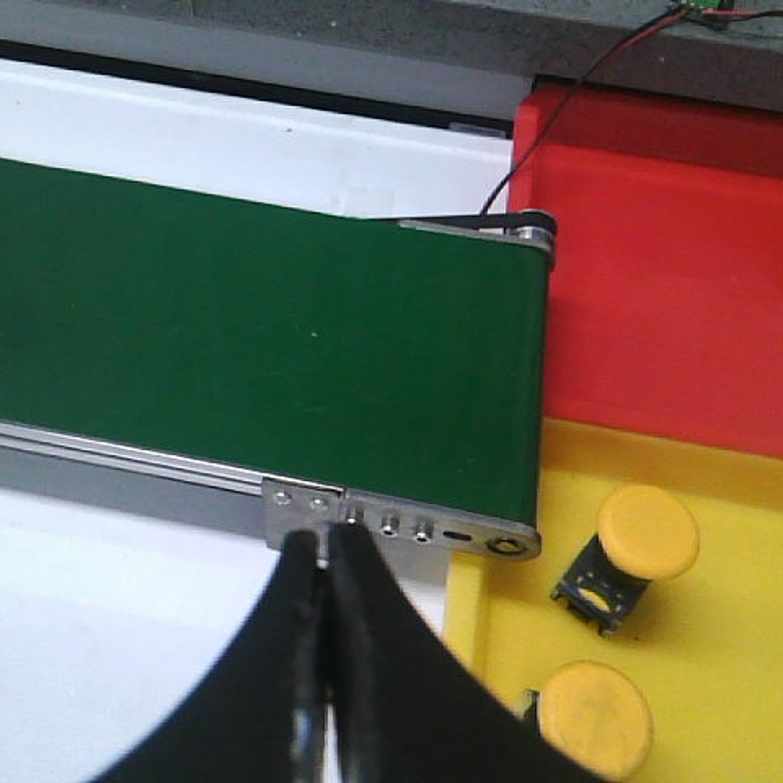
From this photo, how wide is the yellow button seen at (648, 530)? 3.7cm.
